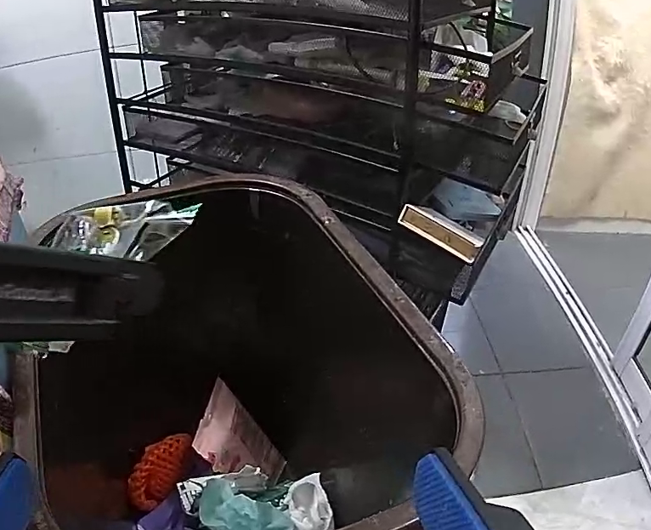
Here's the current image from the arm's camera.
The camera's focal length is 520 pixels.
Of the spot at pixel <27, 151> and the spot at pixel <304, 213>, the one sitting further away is the spot at pixel <27, 151>.
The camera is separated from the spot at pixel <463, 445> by 204 mm.
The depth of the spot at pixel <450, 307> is 1269 mm.
